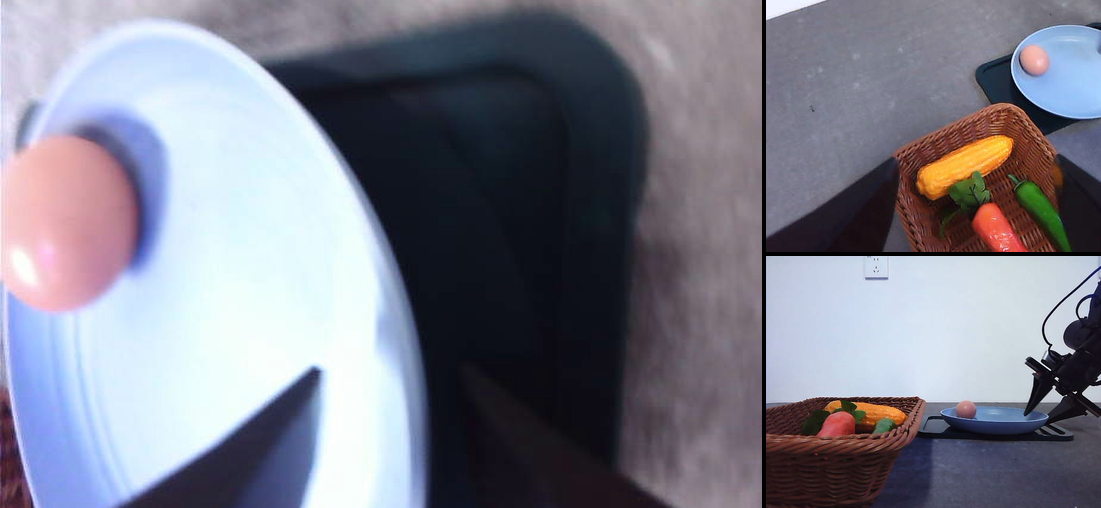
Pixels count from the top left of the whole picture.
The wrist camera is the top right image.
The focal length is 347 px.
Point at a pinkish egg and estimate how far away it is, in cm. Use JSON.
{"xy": [1034, 60], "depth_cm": 57.0}
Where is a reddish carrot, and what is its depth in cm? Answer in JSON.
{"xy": [998, 239], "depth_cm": 38.8}
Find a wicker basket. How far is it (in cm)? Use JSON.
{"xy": [956, 134], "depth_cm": 47.0}
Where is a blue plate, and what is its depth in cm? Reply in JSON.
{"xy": [1086, 82], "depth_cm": 57.9}
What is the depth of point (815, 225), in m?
0.081
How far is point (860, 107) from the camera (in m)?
0.576
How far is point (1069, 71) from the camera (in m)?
0.596
